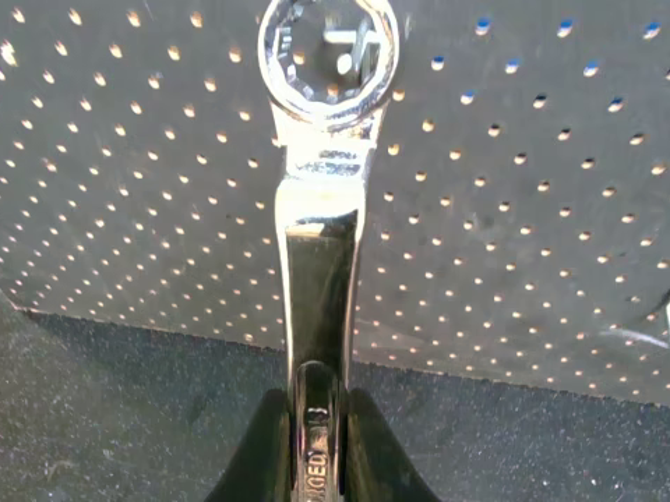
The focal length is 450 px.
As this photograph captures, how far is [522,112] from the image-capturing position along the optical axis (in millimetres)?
177

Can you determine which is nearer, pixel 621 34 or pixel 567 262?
pixel 621 34

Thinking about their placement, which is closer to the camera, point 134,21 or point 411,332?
point 134,21

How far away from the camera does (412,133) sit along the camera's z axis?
0.191 metres

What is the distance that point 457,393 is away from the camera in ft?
1.046

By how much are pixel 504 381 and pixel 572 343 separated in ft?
0.202

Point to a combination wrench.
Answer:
[323,251]

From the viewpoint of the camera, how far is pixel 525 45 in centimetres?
16.0

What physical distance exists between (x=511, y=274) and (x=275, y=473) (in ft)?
0.653

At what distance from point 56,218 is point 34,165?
0.136 ft

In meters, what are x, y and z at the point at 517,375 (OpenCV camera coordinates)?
(0.123, 0.085, 0.312)

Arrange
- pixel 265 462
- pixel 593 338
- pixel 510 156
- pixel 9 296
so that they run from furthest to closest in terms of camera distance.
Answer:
pixel 9 296 > pixel 593 338 > pixel 510 156 > pixel 265 462

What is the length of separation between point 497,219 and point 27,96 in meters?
0.232

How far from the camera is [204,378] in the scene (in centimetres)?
32.7

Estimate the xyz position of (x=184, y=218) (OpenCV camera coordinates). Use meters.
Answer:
(-0.085, -0.019, 0.251)

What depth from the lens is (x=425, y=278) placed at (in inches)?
10.03

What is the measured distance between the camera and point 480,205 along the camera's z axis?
0.697 ft

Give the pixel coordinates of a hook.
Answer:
(349, 56)

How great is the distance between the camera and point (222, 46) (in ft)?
0.577
